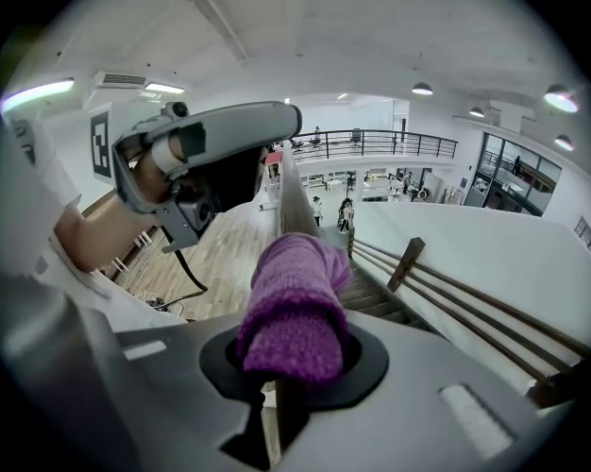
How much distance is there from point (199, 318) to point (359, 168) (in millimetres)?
5351

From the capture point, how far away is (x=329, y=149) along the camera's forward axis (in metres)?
4.469

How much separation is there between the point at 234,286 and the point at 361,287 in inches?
90.22

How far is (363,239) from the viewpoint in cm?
323.5

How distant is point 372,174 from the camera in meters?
8.145

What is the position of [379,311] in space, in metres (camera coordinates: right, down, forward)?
(1.216, 1.098, 1.735)

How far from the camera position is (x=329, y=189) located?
8.215 m

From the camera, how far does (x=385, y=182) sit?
549.5 cm

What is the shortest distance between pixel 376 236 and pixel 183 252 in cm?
340.6

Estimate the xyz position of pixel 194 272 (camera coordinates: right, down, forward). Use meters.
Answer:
(-1.258, 0.452, 1.534)

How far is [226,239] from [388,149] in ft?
19.421

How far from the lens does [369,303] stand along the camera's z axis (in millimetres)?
2028

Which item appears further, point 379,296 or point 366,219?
point 366,219

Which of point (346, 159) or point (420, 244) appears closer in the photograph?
point (420, 244)

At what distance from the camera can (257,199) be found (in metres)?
2.836

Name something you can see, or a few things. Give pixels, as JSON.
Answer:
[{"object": "handrail", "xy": [289, 199]}, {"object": "cloth", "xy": [295, 298]}]

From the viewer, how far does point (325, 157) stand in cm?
436.6
